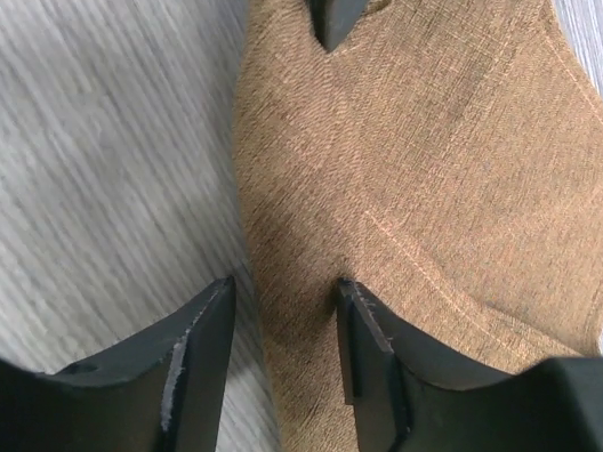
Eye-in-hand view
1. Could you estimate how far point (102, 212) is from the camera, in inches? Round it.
5 in
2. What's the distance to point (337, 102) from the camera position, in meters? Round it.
0.15 m
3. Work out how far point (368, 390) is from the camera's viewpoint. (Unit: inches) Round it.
3 in
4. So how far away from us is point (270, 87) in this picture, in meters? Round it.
0.13 m
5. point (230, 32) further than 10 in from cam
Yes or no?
no
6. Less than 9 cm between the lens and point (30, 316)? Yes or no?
no
